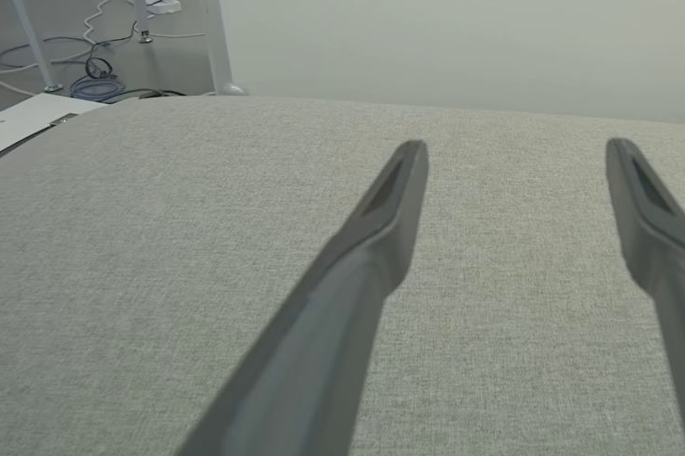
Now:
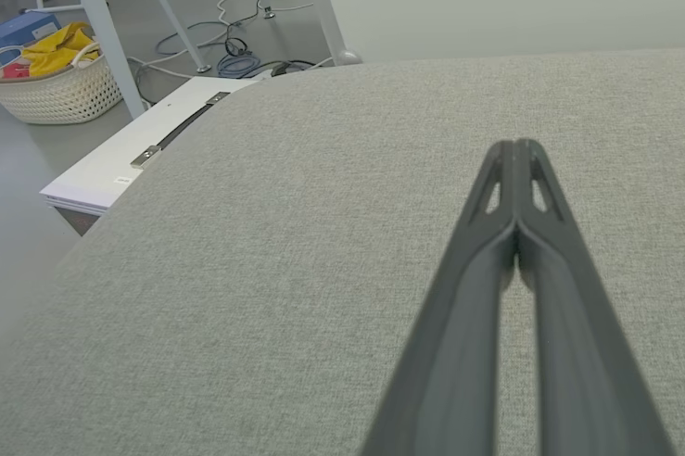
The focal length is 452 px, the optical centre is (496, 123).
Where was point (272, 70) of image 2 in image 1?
[140, 97]
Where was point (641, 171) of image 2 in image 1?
[532, 220]
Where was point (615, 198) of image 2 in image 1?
[506, 245]
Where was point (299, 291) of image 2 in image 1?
[142, 333]
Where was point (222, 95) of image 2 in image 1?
[73, 116]
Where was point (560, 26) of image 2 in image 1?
[463, 86]
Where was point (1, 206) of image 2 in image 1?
out of view
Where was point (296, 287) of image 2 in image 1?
[137, 329]
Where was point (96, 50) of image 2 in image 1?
out of view
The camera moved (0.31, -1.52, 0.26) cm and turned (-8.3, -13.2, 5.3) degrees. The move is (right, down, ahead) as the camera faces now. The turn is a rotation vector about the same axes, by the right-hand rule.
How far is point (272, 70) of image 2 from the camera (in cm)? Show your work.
In image 1: (140, 97)
Lens distortion: too large to triangulate
Estimated depth ≈ 114.7 cm
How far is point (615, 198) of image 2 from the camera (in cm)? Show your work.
In image 1: (506, 245)
Lens distortion: small
Without the rotation = (506, 245) rotated by (8.3, 13.2, -5.3) degrees = (619, 173)
Parallax in y = 173 − 198 = -25 px
Pixels from centre = 173 − 123 = 50 px
Depth = (focal length × move down − pixels from centre × move ahead) ÷ parallax = (452 × (-1.52) − 50 × 0.26) ÷ (-25) = (-687.04 − 13) ÷ (-25) = -700.04 ÷ (-25) = 28.0 cm
